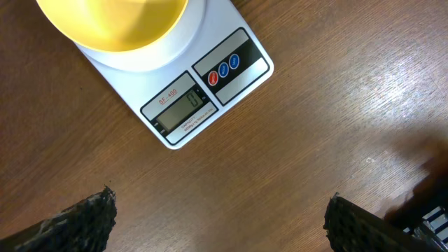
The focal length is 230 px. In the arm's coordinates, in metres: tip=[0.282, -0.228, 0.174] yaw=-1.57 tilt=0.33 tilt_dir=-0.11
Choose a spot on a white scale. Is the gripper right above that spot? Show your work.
White scale: pixel (180, 84)
Spot straight below the gripper: (218, 134)
Error right in the image ≈ -0.041 m
Error up in the image ≈ 0.058 m
Image right, in the arm's axes = (cos(yaw), sin(yaw)) = (cos(-1.57), sin(-1.57)) = (0.001, -1.000)
Image up, in the arm's axes = (-sin(yaw), cos(yaw)) = (1.000, 0.001)
Move = error right × image right + error up × image up = -0.041 × (0.001, -1.000) + 0.058 × (1.000, 0.001) = (0.058, 0.041) m
Goal = tip + move = (0.282, -0.228) + (0.058, 0.041) = (0.340, -0.187) m
Distance to move = √(0.058² + 0.041²) = 0.071 m
Lined up (within 0.02 m)? 0.071 ≥ 0.02, so no
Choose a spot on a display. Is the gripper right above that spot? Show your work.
Display: pixel (189, 102)
Spot straight below the gripper: (218, 134)
Error right in the image ≈ -0.032 m
Error up in the image ≈ 0.039 m
Image right, in the arm's axes = (cos(yaw), sin(yaw)) = (cos(-1.57), sin(-1.57)) = (0.001, -1.000)
Image up, in the arm's axes = (-sin(yaw), cos(yaw)) = (1.000, 0.001)
Move = error right × image right + error up × image up = -0.032 × (0.001, -1.000) + 0.039 × (1.000, 0.001) = (0.039, 0.032) m
Goal = tip + move = (0.282, -0.228) + (0.039, 0.032) = (0.321, -0.196) m
Distance to move = √(0.039² + 0.032²) = 0.050 m
Lined up (within 0.02 m)? 0.050 ≥ 0.02, so no
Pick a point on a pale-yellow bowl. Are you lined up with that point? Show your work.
Pale-yellow bowl: pixel (110, 25)
Spot straight below the gripper: (218, 134)
Error right in the image ≈ -0.102 m
Error up in the image ≈ 0.111 m
Image right, in the arm's axes = (cos(yaw), sin(yaw)) = (cos(-1.57), sin(-1.57)) = (0.001, -1.000)
Image up, in the arm's axes = (-sin(yaw), cos(yaw)) = (1.000, 0.001)
Move = error right × image right + error up × image up = -0.102 × (0.001, -1.000) + 0.111 × (1.000, 0.001) = (0.111, 0.102) m
Goal = tip + move = (0.282, -0.228) + (0.111, 0.102) = (0.393, -0.126) m
Distance to move = √(0.111² + 0.102²) = 0.151 m
Lined up (within 0.02 m)? 0.151 ≥ 0.02, so no
